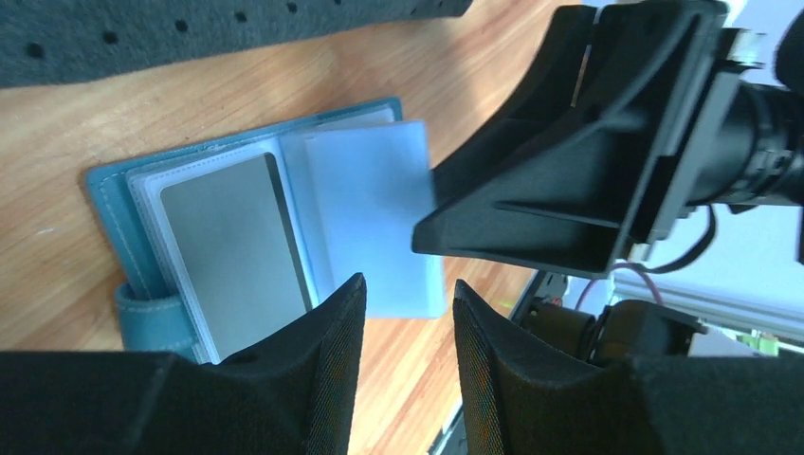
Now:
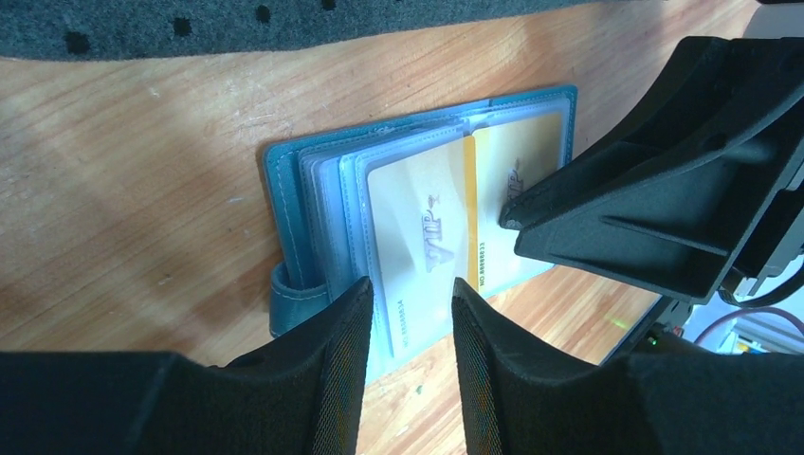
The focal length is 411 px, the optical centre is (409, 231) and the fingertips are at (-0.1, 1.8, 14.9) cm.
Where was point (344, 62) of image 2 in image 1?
[146, 91]
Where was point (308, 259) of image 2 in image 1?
[153, 273]
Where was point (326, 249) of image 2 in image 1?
[174, 260]
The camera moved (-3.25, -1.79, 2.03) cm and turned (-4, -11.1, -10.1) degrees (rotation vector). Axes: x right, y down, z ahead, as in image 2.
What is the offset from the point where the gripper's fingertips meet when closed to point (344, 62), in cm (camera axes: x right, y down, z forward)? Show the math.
Match in image 1: (146, 91)
Lens distortion: small
Corrected for the turn = (146, 91) rotated by (4, 11.1, 10.1) degrees = (269, 38)
Parallax in x = 269 − 344 = -75 px
Pixels from centre = 269 − 409 = -140 px
Depth = (focal length × move right − pixels from centre × move ahead) ÷ parallax = (411 × (-3.25) − (-140) × 2.03) ÷ (-75) = (-1335.75 − (-284.2)) ÷ (-75) = -1051.55 ÷ (-75) = 14.0 cm
Right of the camera = (x − centre x) × depth ÷ focal length = (344 − 409) × 14.0 ÷ 411 = -2.2 cm
Down from the camera = (y − centre y) × depth ÷ focal length = (62 − 231) × 14.0 ÷ 411 = -5.8 cm
Offset = (right, down, depth) − fingertips = (-2.2, -5.8, 14.0) − (-0.1, 1.8, 14.9) = (-2.1, -7.6, -0.9) cm
Between the fingers? no
